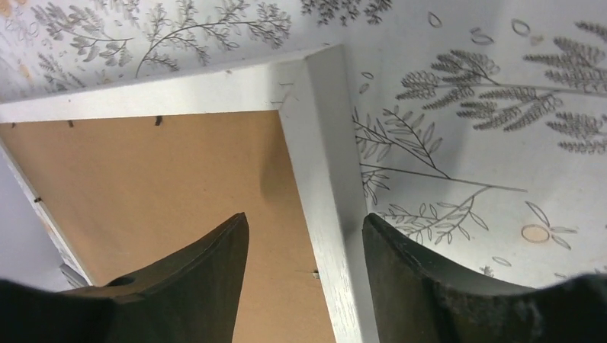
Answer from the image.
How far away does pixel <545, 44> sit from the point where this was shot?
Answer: about 0.095 m
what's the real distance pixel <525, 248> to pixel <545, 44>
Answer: about 0.075 m
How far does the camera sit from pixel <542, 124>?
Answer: about 0.104 m
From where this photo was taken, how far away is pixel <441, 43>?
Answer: about 0.110 m
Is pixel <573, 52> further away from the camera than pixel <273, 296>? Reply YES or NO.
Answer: NO
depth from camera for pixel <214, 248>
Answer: about 0.099 m
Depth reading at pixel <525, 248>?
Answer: about 0.125 m
